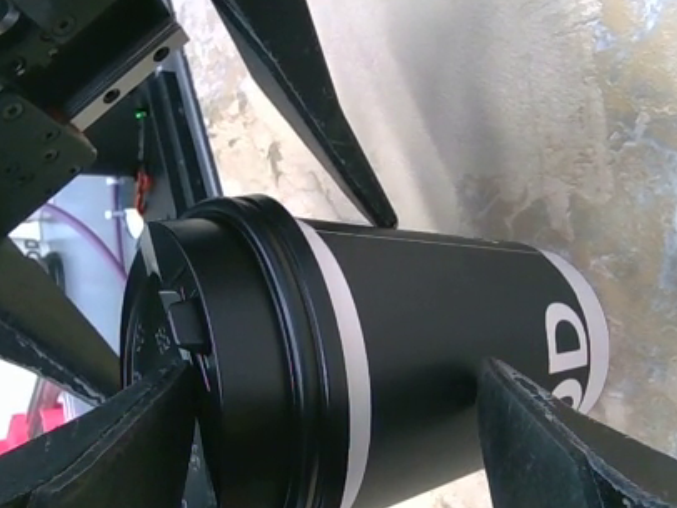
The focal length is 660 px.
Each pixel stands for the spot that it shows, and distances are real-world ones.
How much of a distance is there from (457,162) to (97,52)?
0.126 meters

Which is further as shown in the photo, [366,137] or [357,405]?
[366,137]

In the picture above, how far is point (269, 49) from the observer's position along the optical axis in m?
0.157

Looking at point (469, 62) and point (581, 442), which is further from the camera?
point (469, 62)

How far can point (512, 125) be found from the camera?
0.220m

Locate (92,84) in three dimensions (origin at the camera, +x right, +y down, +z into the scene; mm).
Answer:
(-73, -50, 198)

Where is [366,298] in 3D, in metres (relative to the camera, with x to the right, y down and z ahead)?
(0.006, 0.009, 0.134)

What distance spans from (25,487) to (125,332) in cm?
9.8

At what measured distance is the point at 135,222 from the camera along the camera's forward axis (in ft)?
1.880

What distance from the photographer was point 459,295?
0.150m

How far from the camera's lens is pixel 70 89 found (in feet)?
0.647

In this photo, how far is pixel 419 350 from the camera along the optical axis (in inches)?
5.37

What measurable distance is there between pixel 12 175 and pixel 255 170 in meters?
0.208

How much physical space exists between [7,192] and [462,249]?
12.9 centimetres

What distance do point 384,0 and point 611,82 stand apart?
4.82 inches

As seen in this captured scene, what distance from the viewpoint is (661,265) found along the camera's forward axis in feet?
0.575

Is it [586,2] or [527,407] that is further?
[586,2]

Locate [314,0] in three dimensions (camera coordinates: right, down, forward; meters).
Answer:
(-0.012, -0.123, 0.327)

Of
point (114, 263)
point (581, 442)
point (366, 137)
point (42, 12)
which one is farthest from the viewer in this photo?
point (114, 263)

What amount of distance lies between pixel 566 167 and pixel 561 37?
0.040 metres

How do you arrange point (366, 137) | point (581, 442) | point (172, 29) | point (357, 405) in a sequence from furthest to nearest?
point (366, 137) → point (172, 29) → point (357, 405) → point (581, 442)

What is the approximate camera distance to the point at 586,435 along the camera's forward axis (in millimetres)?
95

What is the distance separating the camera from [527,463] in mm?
107
